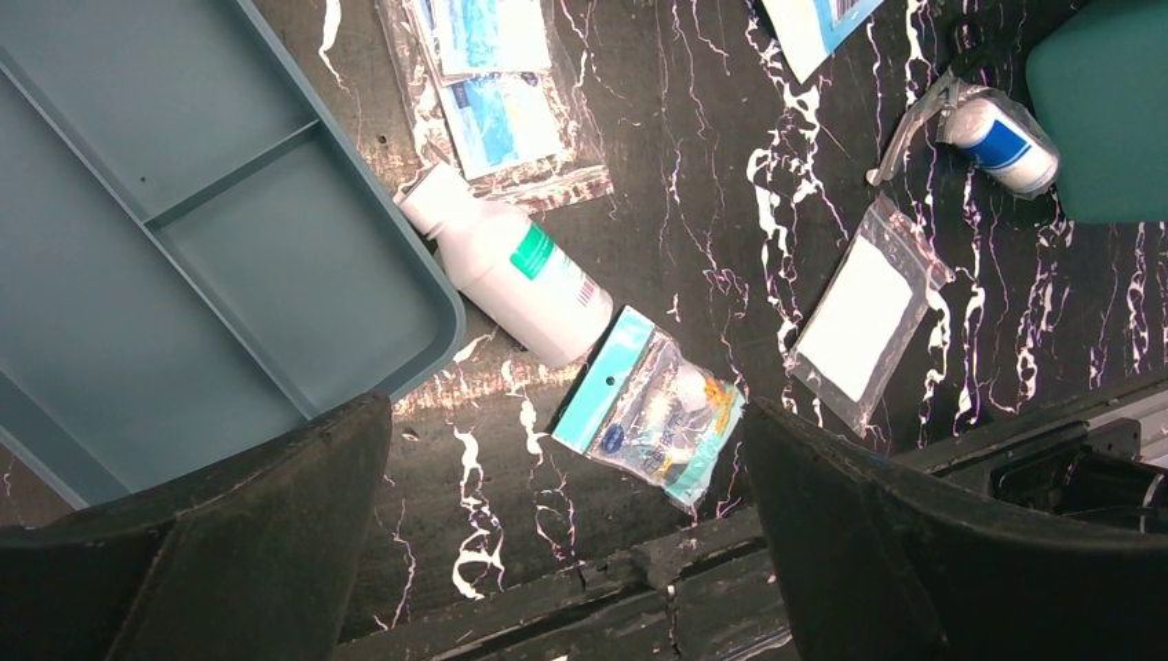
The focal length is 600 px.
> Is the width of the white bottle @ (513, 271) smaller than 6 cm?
yes
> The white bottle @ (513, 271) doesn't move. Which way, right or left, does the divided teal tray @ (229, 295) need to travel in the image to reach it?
right
